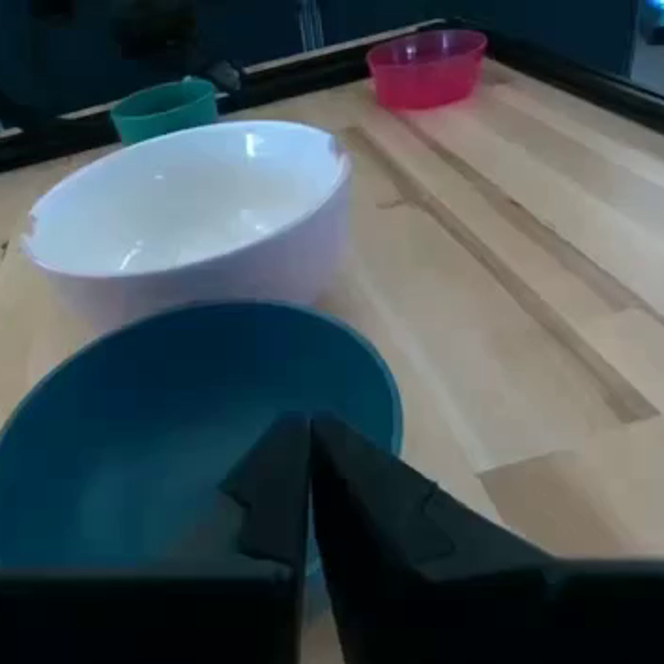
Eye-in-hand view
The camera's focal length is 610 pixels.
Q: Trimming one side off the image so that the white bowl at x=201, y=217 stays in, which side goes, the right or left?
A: Right.
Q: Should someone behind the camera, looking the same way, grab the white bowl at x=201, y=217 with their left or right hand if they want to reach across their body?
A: Right.
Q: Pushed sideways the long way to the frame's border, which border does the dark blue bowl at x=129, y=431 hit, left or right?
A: Right.
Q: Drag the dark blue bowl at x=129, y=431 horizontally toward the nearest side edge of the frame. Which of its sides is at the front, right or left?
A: Left.
